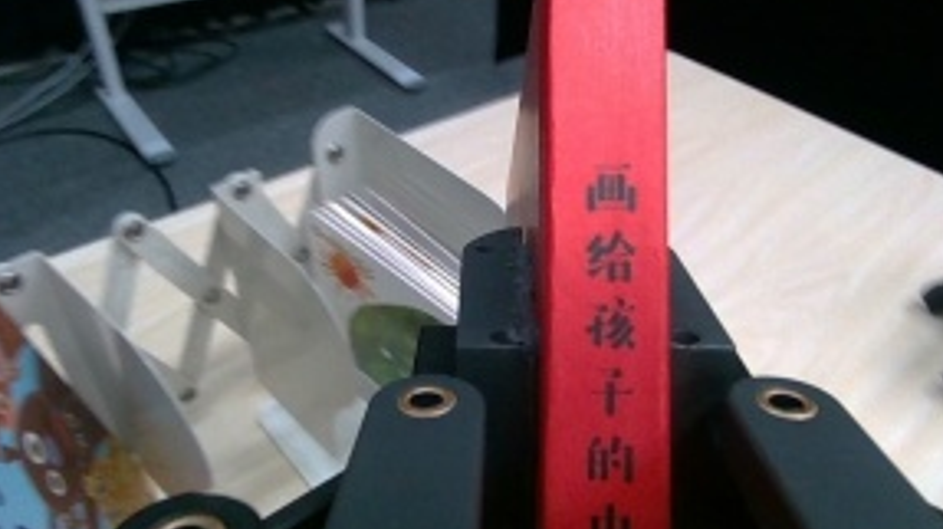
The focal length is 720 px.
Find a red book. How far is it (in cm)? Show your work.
Location: (589, 188)
Opposite edges: (537, 258), (665, 256)
Size in pixels = √((665 - 537)² + (258 - 256)²) = 128 px
Physical size ≈ 1.3 cm
Distance = focal length × physical size / size in pixels = 720 × 1.3 / 128 = 7.3 cm
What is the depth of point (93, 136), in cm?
190.1
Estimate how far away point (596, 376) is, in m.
0.071
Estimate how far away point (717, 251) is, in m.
0.560
